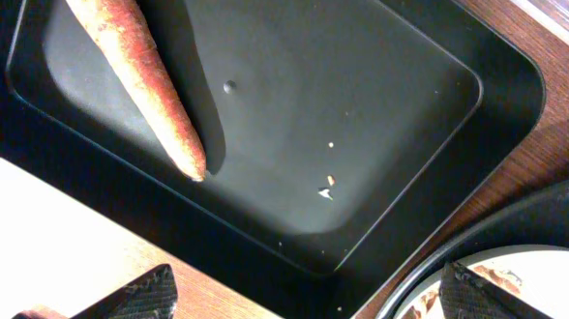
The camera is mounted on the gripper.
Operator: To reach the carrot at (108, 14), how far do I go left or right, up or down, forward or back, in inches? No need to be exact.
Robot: left: 4 inches, up: 3 inches, forward: 4 inches
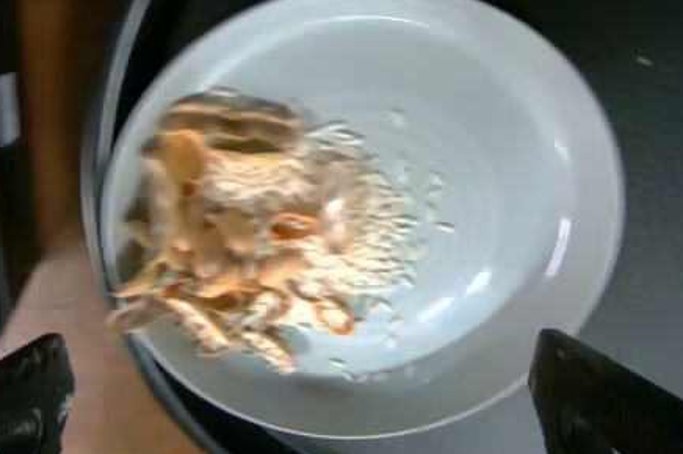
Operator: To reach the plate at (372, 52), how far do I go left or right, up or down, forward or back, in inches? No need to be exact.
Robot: right: 1 inch, up: 1 inch, forward: 4 inches
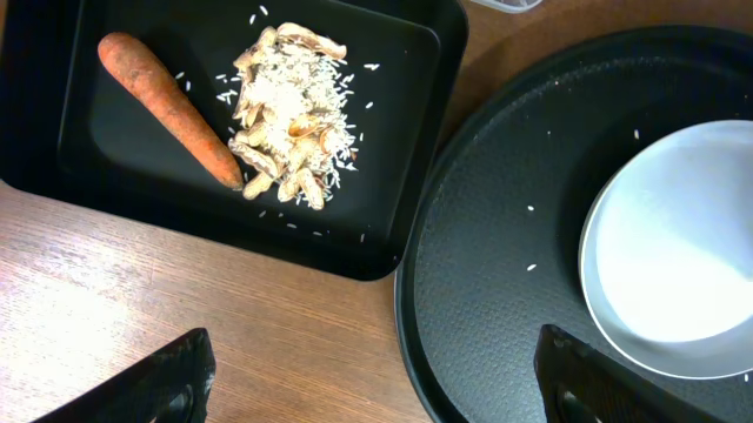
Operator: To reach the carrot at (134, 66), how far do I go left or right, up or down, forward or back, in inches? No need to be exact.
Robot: left: 6 inches, up: 2 inches, forward: 7 inches
